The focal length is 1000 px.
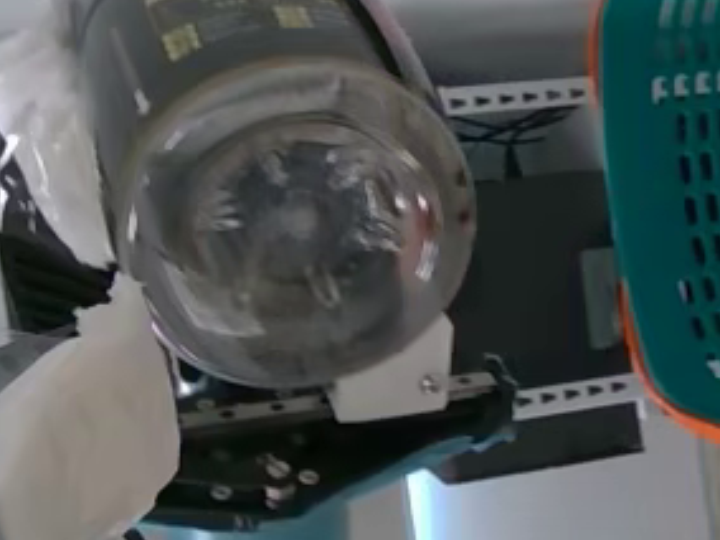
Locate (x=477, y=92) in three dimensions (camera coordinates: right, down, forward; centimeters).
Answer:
(14.1, -20.9, 118.8)

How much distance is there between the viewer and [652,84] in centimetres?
81.5

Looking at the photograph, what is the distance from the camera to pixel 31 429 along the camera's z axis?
3.89 inches

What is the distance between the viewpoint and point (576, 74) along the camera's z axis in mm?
1486

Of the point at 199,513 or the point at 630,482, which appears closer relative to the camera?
the point at 199,513

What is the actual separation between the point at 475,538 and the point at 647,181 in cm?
171.8

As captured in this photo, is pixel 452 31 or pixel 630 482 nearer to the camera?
pixel 452 31

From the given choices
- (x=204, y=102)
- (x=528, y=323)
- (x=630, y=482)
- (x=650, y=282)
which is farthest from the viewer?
(x=630, y=482)

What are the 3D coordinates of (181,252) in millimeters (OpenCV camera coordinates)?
(-30, -3, 177)

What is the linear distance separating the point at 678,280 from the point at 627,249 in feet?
0.16

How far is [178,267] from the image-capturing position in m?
0.18

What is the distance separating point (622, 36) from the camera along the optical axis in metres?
0.81

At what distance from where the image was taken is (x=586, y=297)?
122.4cm

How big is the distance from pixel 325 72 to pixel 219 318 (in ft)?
0.15

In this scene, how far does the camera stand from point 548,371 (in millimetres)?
1203

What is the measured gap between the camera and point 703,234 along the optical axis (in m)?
0.79

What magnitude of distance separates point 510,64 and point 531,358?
45.3 cm

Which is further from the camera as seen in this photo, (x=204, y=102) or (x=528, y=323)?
(x=528, y=323)

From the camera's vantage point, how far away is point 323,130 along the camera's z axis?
0.574ft

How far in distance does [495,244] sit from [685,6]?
1.612ft

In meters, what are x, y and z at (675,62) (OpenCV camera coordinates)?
(0.262, -0.174, 0.813)

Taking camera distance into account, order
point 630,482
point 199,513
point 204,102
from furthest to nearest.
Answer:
1. point 630,482
2. point 199,513
3. point 204,102

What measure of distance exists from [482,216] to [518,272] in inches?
3.31
